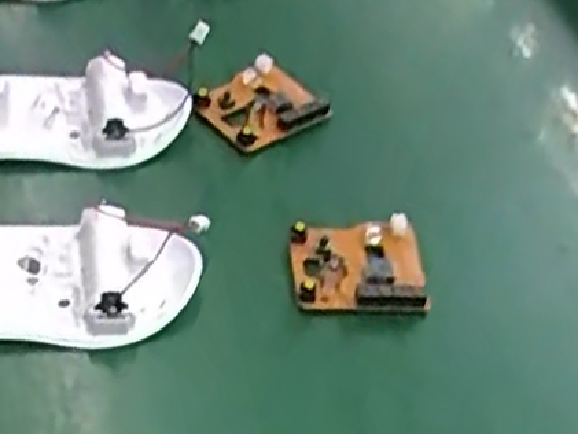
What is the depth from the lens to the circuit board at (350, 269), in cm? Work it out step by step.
Edge pixels: (288, 262), (422, 262)
Actual size across the line of sight ≈ 5.0 cm
Apparent size = 422 - 288 = 134 px
Focal length ≈ 1050 px
Depth = focal length · actual size / apparent size = 1050 · 5.0 / 134 = 39.2 cm
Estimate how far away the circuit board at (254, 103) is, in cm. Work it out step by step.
Edge pixels: (195, 96), (331, 114)
Actual size across the line of sight ≈ 5.9 cm
Apparent size = √((331 - 195)² + (114 - 96)²) = 137 px
Depth = focal length · actual size / apparent size = 1050 · 5.9 / 137 = 45.2 cm
